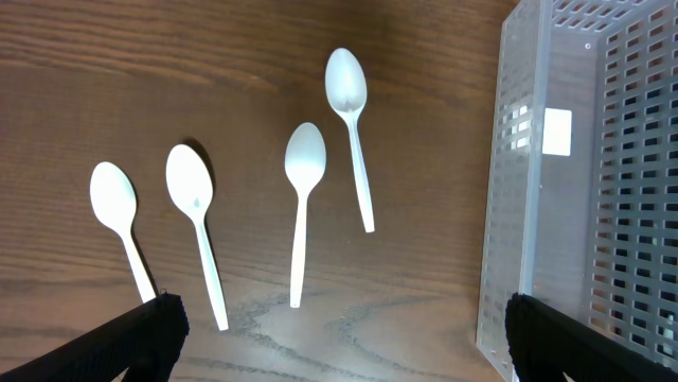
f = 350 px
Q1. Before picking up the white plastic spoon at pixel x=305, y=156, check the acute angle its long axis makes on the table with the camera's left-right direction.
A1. around 90°

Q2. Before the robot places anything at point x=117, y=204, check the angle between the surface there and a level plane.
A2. around 6°

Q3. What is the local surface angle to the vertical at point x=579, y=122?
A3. around 89°

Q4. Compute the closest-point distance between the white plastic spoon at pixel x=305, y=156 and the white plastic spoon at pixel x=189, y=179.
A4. around 2 inches

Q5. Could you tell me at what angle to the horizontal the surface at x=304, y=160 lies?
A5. around 5°

